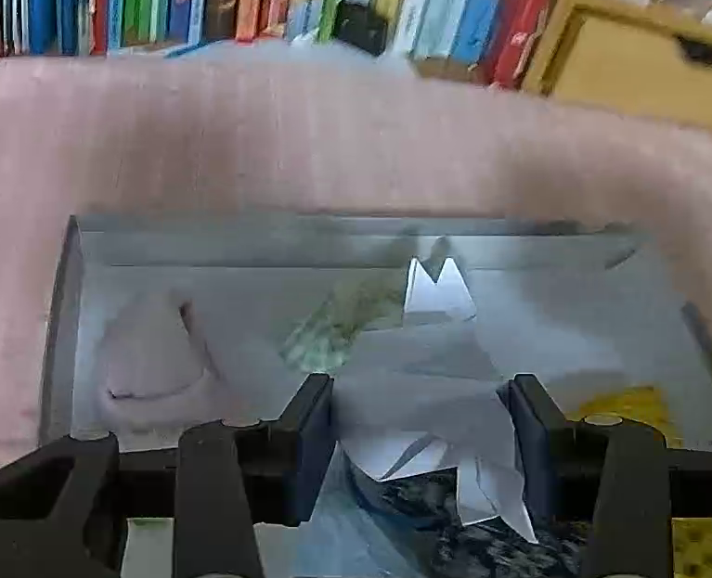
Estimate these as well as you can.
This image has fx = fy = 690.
Find any box and give the pixel.
=> (153, 234)
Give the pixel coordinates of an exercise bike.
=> exercise bike not found
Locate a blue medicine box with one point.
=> no blue medicine box in this image
